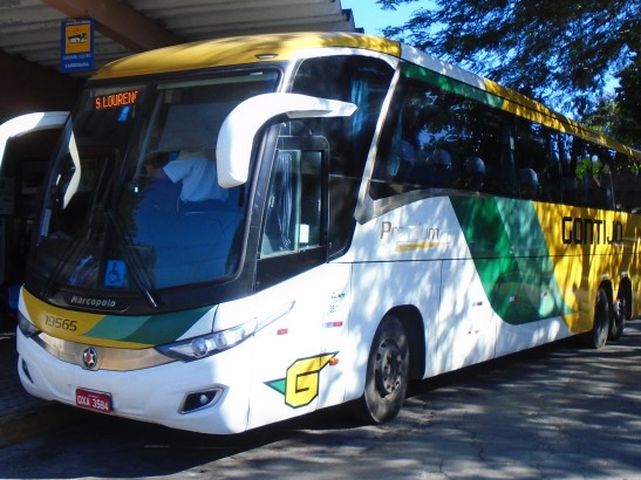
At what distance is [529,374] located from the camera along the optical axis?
10013mm

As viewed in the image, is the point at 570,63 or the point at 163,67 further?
the point at 570,63

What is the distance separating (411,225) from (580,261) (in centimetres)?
485

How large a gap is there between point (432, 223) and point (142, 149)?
9.83 feet

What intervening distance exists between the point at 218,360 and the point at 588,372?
21.1 ft

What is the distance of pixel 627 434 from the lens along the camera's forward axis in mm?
6883

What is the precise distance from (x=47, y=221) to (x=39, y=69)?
6.44 meters

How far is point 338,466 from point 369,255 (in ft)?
5.87

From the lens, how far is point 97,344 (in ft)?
18.3

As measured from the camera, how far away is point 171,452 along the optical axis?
20.5ft

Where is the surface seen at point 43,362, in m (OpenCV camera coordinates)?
(-2.12, 0.94, 5.89)

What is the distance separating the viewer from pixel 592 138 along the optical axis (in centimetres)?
1200

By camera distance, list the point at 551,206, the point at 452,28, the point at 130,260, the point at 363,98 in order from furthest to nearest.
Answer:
1. the point at 452,28
2. the point at 551,206
3. the point at 363,98
4. the point at 130,260

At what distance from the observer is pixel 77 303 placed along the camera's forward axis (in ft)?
19.0

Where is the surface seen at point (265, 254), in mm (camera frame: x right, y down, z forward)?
(-398, 106, 5580)

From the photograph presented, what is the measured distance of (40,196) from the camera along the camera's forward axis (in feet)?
21.5

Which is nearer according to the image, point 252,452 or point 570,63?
point 252,452

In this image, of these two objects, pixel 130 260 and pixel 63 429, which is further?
pixel 63 429

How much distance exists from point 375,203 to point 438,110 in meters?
1.64

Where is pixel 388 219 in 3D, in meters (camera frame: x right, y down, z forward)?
(0.61, -0.18, 6.90)

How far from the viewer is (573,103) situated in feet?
46.8

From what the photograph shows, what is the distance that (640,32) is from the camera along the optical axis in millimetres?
11417

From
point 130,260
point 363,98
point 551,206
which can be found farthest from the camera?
point 551,206
